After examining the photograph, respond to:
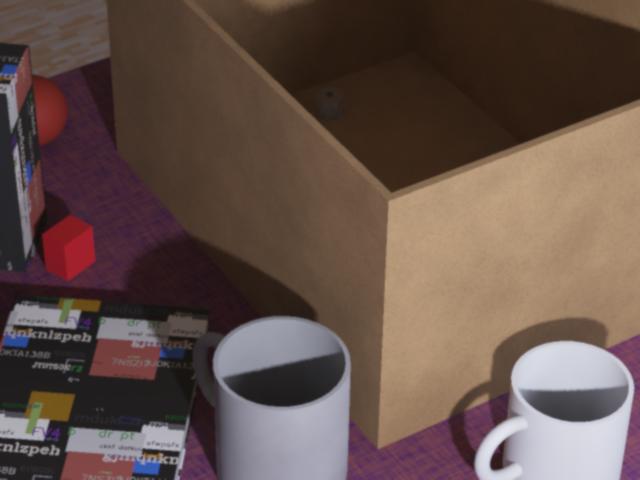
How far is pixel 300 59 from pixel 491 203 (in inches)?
16.99

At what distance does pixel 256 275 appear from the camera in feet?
4.64

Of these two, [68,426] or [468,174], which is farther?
[68,426]

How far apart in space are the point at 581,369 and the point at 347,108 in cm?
41.5

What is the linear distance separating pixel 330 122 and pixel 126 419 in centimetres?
40.0

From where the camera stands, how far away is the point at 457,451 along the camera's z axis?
1.32 meters

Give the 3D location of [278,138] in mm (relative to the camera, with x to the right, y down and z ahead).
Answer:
(-28, -69, 1298)

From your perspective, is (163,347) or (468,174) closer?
(468,174)

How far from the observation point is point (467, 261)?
126.2 cm

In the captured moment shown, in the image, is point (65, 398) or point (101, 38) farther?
point (101, 38)

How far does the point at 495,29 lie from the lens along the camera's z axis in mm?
1573

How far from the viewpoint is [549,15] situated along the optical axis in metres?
1.50

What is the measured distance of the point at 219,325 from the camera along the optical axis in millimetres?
1423

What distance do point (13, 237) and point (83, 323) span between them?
0.10m

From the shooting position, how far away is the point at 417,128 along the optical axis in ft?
5.29

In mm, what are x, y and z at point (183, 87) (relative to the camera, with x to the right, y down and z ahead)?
(-101, -113, 1415)

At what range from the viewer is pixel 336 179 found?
1.24 m
